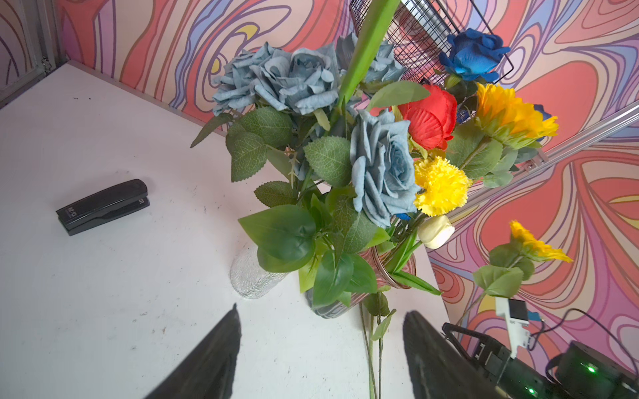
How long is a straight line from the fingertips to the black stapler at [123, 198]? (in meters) 0.38 metres
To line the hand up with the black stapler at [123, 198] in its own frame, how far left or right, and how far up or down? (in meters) 0.30 metres left; 0.07 metres down
